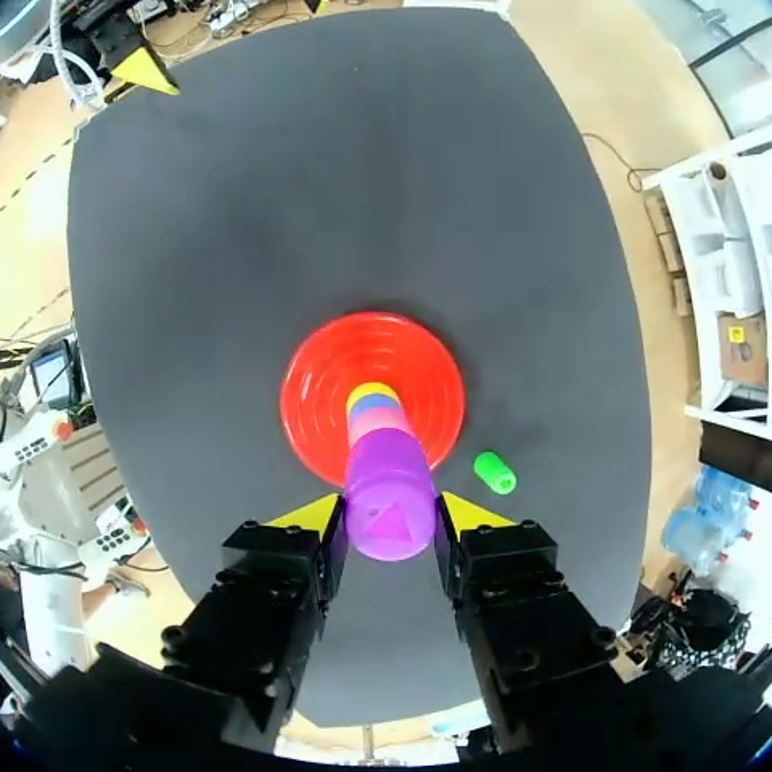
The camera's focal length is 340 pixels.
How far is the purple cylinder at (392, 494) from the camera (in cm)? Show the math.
Real size: about 2.9 cm
Endpoints: (344, 494), (435, 494)
Size in the image = 435 - 344 = 91 px
Distance = focal length * real size / size in the image = 340 * 2.9 / 91 = 10.8 cm
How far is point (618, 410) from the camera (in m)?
0.358
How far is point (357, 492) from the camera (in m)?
0.102
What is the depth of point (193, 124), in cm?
25.3
